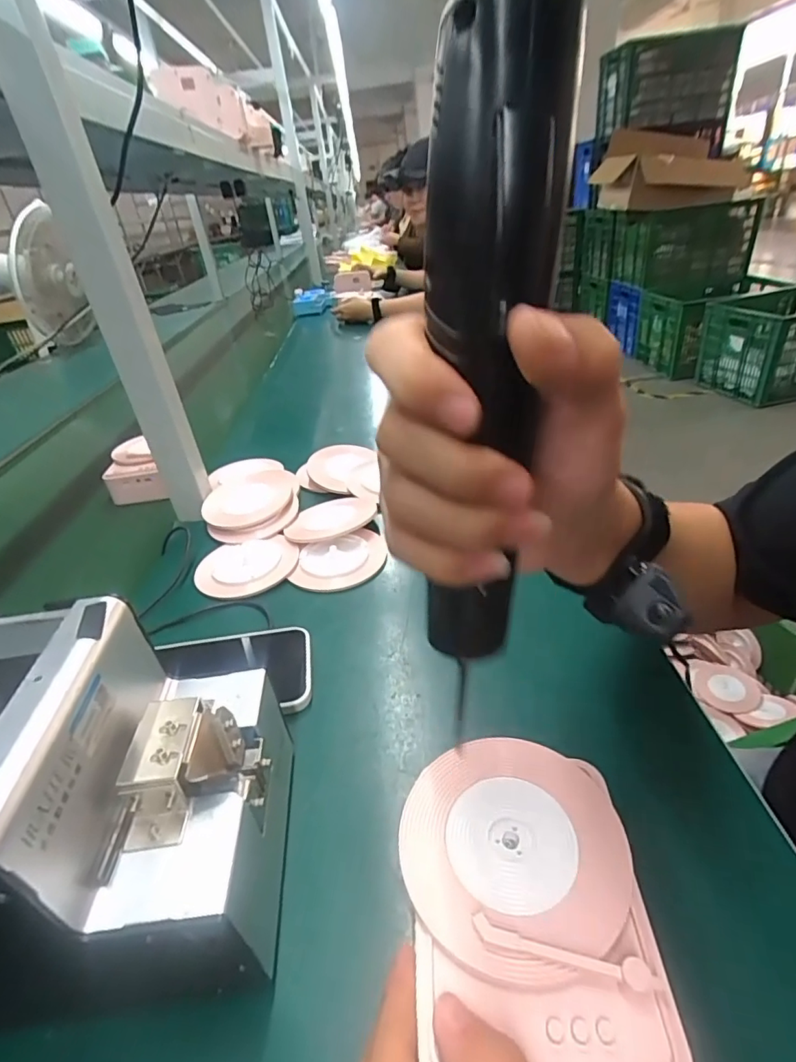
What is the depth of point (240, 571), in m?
0.506
